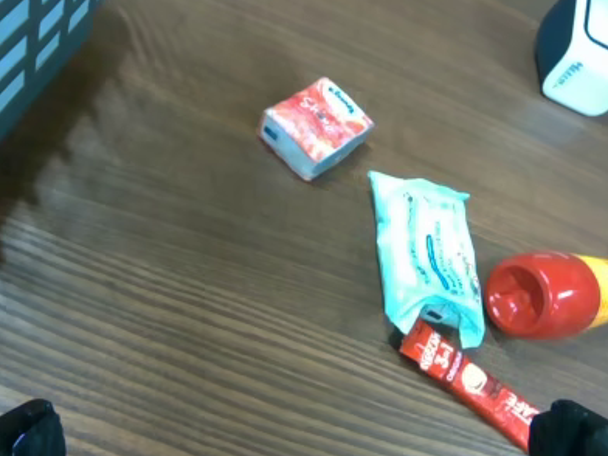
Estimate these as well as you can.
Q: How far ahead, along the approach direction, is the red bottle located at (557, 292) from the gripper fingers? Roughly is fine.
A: ~204 mm
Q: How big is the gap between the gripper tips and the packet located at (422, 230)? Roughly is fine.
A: ~257 mm
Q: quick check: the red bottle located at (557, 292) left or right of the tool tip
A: right
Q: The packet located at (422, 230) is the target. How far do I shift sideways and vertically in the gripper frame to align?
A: 79 mm to the right; 65 mm down
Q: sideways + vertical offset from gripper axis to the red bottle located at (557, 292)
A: 161 mm to the right; 94 mm down
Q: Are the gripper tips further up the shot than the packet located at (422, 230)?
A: no
